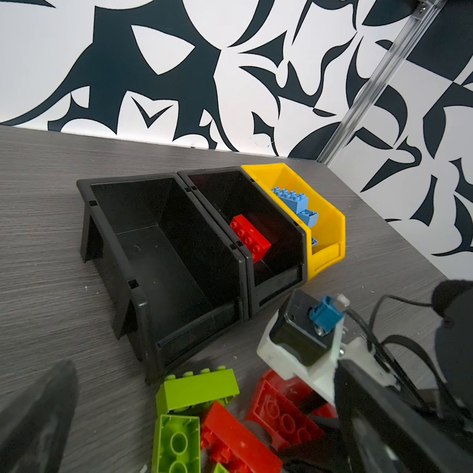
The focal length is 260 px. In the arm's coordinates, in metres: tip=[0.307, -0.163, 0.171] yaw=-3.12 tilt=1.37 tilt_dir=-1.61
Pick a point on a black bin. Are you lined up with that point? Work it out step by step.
Black bin: pixel (170, 265)
Going straight down, the gripper lands: below the picture
Offset right in the picture ≈ 0.012 m
Offset up in the picture ≈ 0.189 m
Picture right, in the arm's axes = (cos(yaw), sin(yaw)) = (cos(-3.12), sin(-3.12)) = (-1.000, -0.022)
Picture up, in the arm's axes = (-sin(yaw), cos(yaw)) = (0.022, -1.000)
Move = offset right × picture right + offset up × picture up = 0.012 × (-1.000, -0.022) + 0.189 × (0.022, -1.000) = (-0.008, -0.189) m
Goal = tip + move = (0.307, -0.163) + (-0.008, -0.189) = (0.299, -0.352) m
Distance to move = √((-0.008)² + (-0.189)²) = 0.189 m
Lined up (within 0.02 m)? 0.189 ≥ 0.02, so no
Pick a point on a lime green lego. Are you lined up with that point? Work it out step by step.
Lime green lego: pixel (186, 395)
Going straight down, the gripper lands: below the picture
Offset right in the picture ≈ 0.032 m
Offset up in the picture ≈ 0.043 m
Picture right, in the arm's axes = (cos(yaw), sin(yaw)) = (cos(-3.12), sin(-3.12)) = (-1.000, -0.022)
Picture up, in the arm's axes = (-sin(yaw), cos(yaw)) = (0.022, -1.000)
Move = offset right × picture right + offset up × picture up = 0.032 × (-1.000, -0.022) + 0.043 × (0.022, -1.000) = (-0.031, -0.044) m
Goal = tip + move = (0.307, -0.163) + (-0.031, -0.044) = (0.276, -0.207) m
Distance to move = √((-0.031)² + (-0.044)²) = 0.054 m
Lined up (within 0.02 m)? 0.054 ≥ 0.02, so no
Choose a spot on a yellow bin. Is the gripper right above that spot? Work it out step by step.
Yellow bin: pixel (272, 176)
Going straight down, the gripper lands: below the picture
Offset right in the picture ≈ 0.166 m
Offset up in the picture ≈ 0.380 m
Picture right, in the arm's axes = (cos(yaw), sin(yaw)) = (cos(-3.12), sin(-3.12)) = (-1.000, -0.022)
Picture up, in the arm's axes = (-sin(yaw), cos(yaw)) = (0.022, -1.000)
Move = offset right × picture right + offset up × picture up = 0.166 × (-1.000, -0.022) + 0.380 × (0.022, -1.000) = (-0.158, -0.384) m
Goal = tip + move = (0.307, -0.163) + (-0.158, -0.384) = (0.149, -0.547) m
Distance to move = √((-0.158)² + (-0.384)²) = 0.415 m
Lined up (within 0.02 m)? 0.415 ≥ 0.02, so no
